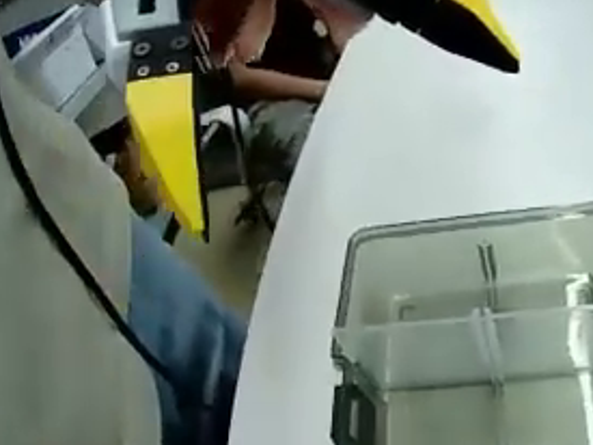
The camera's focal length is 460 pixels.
the surface at (382, 273) / the surface at (311, 204) distance: 11.2 cm
camera depth of the surface at (104, 251): 23.1 cm
farther of the surface at (503, 353) and the surface at (311, 204): the surface at (311, 204)
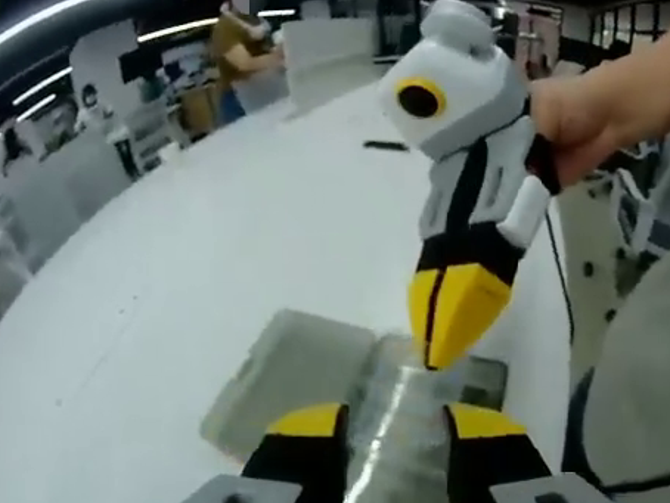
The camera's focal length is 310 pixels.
the table at pixel (155, 298) / the surface at (291, 129) distance: 72.1 cm
camera depth of the table at pixel (155, 298): 43.3 cm
farther of the surface at (632, 183) and the surface at (461, 360): the surface at (632, 183)
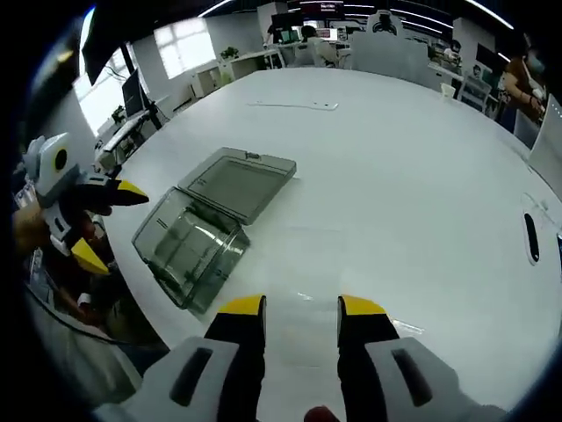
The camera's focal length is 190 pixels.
the box at pixel (188, 251) / the thin strip at pixel (293, 105) distance: 46.0 cm
camera depth of the thin strip at pixel (293, 105): 46.7 cm
farther of the surface at (213, 221) and the surface at (271, 264): the surface at (213, 221)
